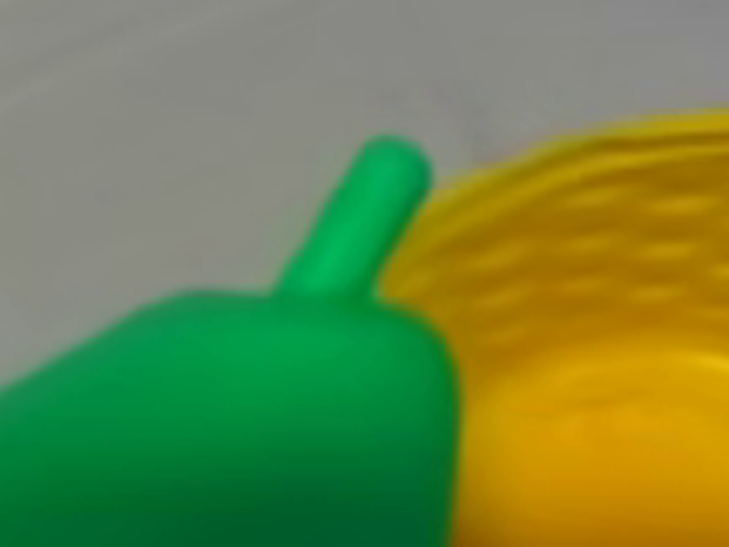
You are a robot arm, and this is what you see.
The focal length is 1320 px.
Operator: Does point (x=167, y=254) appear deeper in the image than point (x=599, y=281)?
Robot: yes
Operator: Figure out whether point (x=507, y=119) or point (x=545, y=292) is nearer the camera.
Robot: point (x=545, y=292)
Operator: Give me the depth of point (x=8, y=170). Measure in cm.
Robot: 44
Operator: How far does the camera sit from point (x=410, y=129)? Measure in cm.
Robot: 44
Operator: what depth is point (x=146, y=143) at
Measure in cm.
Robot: 44
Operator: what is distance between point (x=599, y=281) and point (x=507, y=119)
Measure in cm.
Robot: 9
